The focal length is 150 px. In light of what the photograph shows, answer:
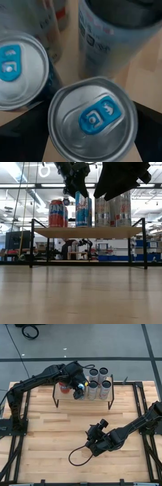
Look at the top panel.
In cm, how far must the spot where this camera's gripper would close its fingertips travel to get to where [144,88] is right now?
30.9

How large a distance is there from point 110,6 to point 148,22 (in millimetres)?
23

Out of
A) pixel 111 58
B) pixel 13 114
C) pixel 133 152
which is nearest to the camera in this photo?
pixel 111 58

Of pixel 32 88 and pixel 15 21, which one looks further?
pixel 15 21

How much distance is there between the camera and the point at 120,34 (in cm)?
8.3

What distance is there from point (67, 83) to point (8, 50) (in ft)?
0.446

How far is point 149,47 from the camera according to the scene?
0.405 metres

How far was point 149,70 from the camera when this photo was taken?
1.275 ft

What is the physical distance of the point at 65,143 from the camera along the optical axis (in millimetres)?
81

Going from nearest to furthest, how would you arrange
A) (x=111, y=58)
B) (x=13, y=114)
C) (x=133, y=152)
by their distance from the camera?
(x=111, y=58) < (x=13, y=114) < (x=133, y=152)

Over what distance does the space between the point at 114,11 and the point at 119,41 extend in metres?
0.017

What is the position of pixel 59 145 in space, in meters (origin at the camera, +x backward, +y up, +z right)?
(-0.080, -0.035, -0.012)

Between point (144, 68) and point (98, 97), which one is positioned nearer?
point (98, 97)

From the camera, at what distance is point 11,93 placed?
9.0cm

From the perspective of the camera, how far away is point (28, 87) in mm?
90

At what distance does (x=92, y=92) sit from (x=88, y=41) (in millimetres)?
38

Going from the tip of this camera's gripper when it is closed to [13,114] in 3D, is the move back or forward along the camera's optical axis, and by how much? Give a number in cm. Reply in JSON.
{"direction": "forward", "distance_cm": 10.5}

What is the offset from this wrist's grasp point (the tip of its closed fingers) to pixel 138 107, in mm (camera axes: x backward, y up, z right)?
(16, 3, 28)

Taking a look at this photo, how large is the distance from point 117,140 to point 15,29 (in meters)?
0.121

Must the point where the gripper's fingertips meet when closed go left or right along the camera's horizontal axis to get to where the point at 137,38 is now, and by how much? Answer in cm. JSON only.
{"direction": "right", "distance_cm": 2.4}

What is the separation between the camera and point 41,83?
9.0cm

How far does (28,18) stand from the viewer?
119 mm

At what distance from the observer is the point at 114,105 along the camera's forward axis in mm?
84

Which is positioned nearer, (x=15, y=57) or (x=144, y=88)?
(x=15, y=57)

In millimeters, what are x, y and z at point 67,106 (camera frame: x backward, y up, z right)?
(-86, -15, -8)

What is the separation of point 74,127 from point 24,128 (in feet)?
0.098

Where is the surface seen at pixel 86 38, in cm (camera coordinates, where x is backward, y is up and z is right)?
(-10.3, 3.0, 0.4)
